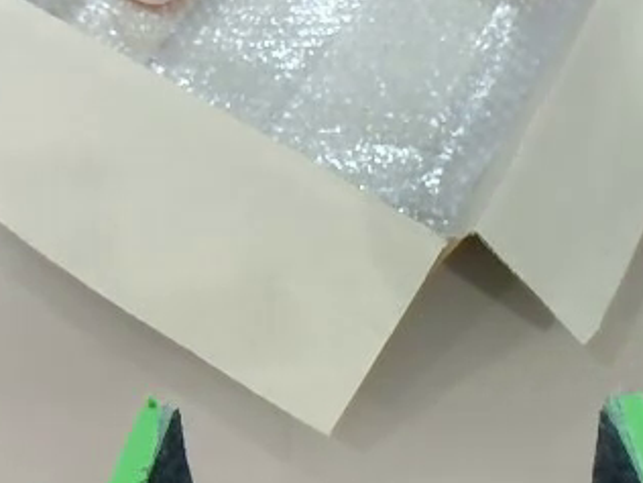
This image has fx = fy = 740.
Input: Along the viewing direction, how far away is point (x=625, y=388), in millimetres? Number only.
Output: 428
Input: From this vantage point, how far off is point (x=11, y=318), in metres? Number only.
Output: 0.428
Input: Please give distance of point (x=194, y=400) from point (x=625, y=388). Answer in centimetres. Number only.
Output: 26.3
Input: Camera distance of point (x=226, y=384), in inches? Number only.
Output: 16.7
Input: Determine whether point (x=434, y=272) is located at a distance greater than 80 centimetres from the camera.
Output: Nope.
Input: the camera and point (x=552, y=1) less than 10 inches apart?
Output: Nope.
